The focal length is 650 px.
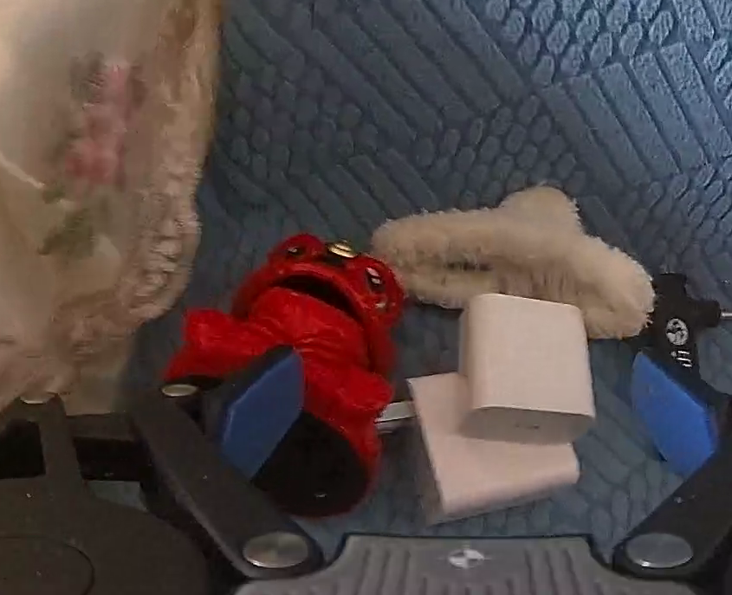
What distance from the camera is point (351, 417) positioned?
19.2cm

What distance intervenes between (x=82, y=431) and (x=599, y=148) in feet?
0.74

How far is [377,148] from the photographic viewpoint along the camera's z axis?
0.27 meters

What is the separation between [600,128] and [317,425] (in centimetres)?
15.9

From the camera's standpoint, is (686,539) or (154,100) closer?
(686,539)

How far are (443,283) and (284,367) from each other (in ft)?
0.48

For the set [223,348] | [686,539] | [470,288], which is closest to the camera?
[686,539]

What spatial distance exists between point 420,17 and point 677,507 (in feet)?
0.63

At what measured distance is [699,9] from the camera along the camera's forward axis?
190 mm

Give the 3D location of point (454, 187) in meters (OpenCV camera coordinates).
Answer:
(0.038, -0.047, 0.276)

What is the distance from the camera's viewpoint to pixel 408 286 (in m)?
0.28

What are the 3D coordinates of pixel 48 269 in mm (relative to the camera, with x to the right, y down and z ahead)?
(-92, -5, 172)

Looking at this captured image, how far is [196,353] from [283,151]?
0.11 meters

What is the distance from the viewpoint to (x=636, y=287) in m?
0.21

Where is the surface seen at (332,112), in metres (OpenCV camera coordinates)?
(-0.014, -0.073, 0.251)

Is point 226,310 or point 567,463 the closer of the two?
point 567,463

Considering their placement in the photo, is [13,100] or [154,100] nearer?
[13,100]

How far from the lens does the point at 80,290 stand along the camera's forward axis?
19.2 centimetres

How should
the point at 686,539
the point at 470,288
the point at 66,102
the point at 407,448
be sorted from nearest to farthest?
the point at 686,539 < the point at 66,102 < the point at 407,448 < the point at 470,288

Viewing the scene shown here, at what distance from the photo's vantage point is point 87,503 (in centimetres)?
7.2

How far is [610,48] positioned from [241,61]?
13.8cm

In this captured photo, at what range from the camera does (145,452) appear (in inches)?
3.59

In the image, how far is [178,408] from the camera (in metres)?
0.10
